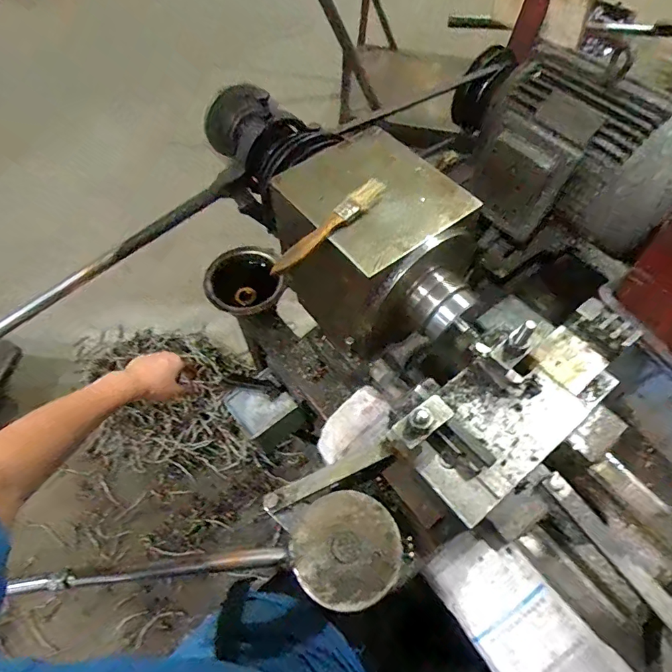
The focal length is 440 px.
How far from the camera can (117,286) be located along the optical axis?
1468 mm

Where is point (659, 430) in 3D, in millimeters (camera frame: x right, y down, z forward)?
(446, 131, 605)

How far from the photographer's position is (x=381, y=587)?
391 mm

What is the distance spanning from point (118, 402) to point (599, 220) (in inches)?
26.11

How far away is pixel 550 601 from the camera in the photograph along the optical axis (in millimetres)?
498

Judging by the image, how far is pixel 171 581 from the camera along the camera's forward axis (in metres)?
1.21

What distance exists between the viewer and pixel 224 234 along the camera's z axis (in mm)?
1512

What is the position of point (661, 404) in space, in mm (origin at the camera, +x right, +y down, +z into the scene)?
(437, 92, 589)

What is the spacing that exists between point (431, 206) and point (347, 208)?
0.09 metres

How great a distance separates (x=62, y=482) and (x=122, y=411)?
26.0 cm

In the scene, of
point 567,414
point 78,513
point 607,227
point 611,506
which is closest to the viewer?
point 567,414

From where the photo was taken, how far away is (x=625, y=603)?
1.451ft

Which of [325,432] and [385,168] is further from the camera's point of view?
[325,432]

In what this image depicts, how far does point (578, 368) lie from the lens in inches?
20.20

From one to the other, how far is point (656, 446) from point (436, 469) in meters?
0.40

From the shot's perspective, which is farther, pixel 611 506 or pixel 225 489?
pixel 225 489

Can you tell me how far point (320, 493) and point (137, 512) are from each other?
1.08 m

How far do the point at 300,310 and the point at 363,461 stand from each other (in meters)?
0.36

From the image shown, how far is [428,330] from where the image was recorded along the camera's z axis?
46.2 cm

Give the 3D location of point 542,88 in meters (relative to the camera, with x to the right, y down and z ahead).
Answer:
(0.280, -0.337, 0.595)

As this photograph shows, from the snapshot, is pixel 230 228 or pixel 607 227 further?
pixel 230 228

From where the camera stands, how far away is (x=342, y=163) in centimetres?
49.3

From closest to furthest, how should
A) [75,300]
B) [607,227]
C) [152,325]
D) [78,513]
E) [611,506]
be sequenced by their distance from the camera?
[611,506] < [607,227] < [78,513] < [75,300] < [152,325]
